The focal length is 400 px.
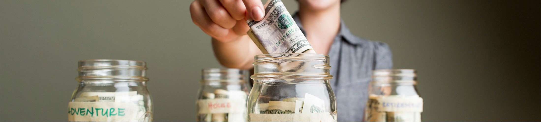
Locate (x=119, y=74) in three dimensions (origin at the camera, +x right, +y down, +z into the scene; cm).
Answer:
(-21, 2, 56)

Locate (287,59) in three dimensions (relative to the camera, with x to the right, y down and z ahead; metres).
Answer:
(0.02, 0.00, 0.42)

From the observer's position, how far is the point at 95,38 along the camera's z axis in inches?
82.7

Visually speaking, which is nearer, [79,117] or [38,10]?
[79,117]

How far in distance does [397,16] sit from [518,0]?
0.72 m

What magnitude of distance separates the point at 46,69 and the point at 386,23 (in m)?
1.91

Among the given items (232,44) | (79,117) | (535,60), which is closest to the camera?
(79,117)

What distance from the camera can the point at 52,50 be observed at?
2.06 m

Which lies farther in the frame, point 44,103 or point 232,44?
point 44,103

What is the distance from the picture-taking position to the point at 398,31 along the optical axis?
7.84 ft

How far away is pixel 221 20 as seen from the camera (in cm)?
63

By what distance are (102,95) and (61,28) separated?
1767 mm

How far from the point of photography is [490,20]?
2.37 metres

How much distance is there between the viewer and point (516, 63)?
7.86 feet

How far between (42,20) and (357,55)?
1.58 meters

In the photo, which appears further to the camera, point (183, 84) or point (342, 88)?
point (183, 84)

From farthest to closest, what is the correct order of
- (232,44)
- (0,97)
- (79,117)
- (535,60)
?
(535,60)
(0,97)
(232,44)
(79,117)

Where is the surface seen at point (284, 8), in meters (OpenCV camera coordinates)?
(0.02, -0.07, 0.52)

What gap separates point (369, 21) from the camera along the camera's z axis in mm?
2373

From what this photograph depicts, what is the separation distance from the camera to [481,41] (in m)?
2.40

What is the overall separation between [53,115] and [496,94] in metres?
2.55

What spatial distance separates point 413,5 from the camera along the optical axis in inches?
93.1

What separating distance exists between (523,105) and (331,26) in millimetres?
1518
